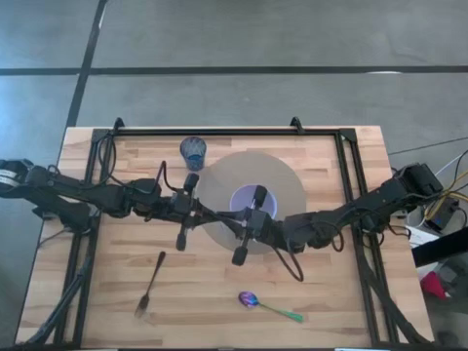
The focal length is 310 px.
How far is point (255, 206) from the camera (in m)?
0.74
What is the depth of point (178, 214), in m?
0.68
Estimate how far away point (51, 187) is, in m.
0.67
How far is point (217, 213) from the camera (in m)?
0.73
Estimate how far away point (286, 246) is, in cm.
68.8
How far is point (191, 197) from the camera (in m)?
0.77
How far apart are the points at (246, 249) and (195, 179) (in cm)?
20.6
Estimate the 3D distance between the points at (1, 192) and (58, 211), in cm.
18.4
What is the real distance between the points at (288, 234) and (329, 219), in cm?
12.6
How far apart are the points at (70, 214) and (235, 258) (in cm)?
50.5
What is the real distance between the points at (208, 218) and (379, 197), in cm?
38.2
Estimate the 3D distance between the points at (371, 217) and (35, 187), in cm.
86.7
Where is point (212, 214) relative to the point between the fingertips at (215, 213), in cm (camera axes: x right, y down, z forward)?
-1.0, 0.7, 1.9
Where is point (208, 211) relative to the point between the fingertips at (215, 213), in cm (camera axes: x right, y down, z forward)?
-1.9, -0.3, 1.7
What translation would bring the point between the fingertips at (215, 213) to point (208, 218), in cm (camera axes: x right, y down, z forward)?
-1.9, 1.6, 1.2
